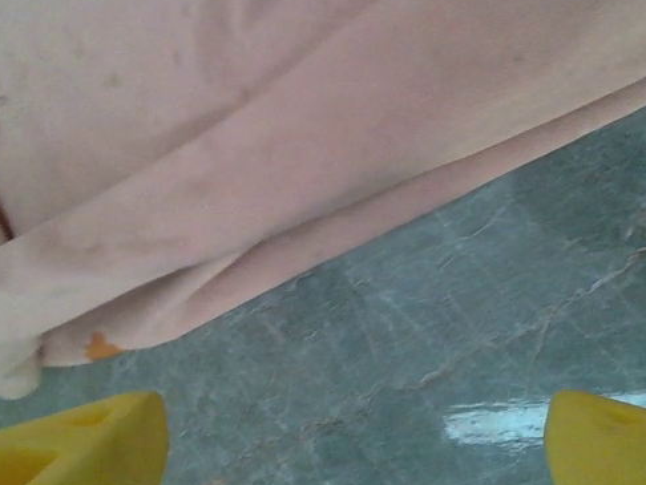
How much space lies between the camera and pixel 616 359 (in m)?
0.139

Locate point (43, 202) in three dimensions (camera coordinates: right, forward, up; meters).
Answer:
(-0.172, 0.327, 0.025)

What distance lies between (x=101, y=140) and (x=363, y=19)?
0.170m

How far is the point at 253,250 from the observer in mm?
219

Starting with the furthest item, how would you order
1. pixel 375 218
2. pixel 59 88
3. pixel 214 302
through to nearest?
pixel 59 88
pixel 214 302
pixel 375 218

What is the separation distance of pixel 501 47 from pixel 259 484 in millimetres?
231

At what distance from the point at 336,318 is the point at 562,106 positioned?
111 millimetres

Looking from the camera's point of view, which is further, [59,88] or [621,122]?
[59,88]

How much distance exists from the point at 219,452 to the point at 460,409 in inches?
6.04

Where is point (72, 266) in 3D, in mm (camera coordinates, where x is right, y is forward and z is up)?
(-102, 218, -10)

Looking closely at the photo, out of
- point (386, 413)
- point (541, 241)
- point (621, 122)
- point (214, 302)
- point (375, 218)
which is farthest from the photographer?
point (214, 302)

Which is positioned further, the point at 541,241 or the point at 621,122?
the point at 541,241

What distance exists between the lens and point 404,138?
15.5 centimetres

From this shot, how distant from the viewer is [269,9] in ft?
0.588

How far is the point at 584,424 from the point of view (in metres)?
0.079

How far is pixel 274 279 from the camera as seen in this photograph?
0.216 m

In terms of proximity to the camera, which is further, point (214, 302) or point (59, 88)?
point (59, 88)

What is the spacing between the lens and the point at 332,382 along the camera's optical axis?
212 mm

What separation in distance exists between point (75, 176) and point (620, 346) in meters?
0.276

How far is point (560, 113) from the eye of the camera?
0.426 feet

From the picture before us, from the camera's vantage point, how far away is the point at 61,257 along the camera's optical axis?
0.221 metres

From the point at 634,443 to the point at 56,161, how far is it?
0.312 meters

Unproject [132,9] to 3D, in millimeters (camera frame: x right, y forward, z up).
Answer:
(-82, 224, 101)
